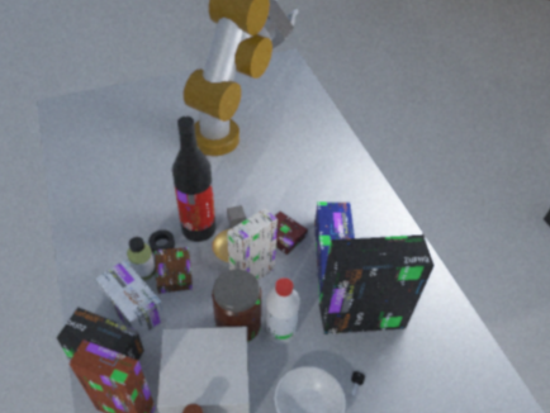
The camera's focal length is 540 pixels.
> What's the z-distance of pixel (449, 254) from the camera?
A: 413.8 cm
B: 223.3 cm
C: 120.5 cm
B
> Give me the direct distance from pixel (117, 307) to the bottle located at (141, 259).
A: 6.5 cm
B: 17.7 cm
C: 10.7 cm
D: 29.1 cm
C
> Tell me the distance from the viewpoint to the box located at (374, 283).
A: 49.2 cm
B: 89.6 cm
B
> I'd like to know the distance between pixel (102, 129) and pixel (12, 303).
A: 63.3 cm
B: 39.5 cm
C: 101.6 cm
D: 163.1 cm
C
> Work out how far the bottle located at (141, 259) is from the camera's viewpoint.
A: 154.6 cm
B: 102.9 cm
B
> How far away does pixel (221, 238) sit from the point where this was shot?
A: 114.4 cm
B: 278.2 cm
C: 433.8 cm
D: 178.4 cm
A
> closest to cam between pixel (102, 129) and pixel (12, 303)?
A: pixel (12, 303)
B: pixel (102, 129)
B
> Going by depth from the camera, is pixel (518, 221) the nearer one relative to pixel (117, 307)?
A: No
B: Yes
A
